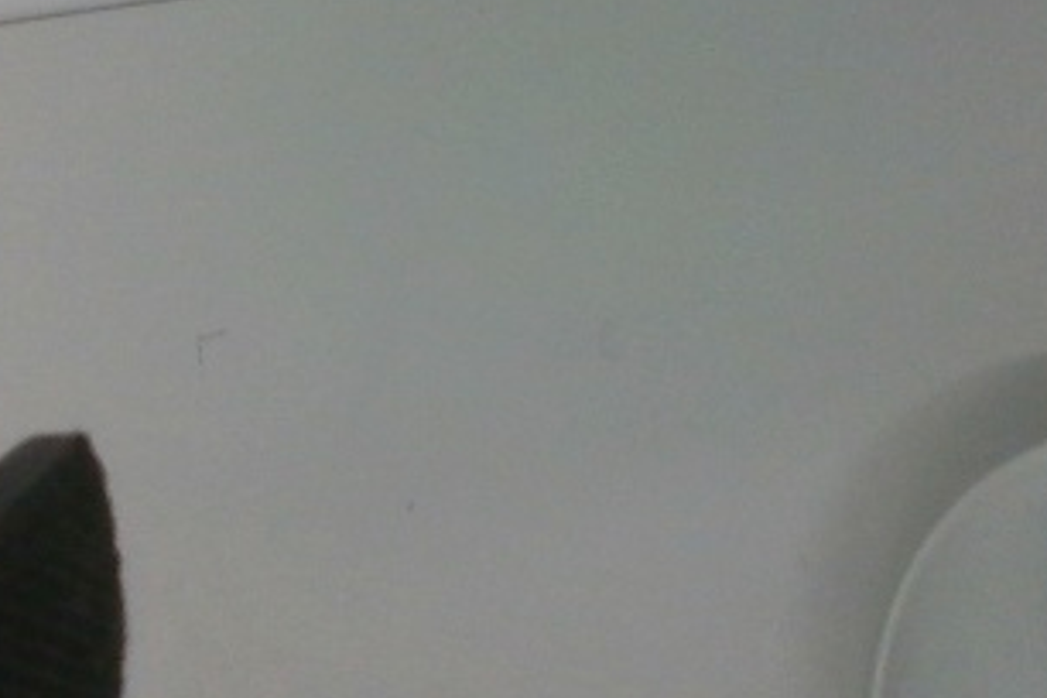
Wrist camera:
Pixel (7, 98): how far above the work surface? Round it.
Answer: ~0.00 meters
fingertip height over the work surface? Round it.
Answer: ~0.30 meters
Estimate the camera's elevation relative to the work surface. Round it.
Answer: ~0.42 meters
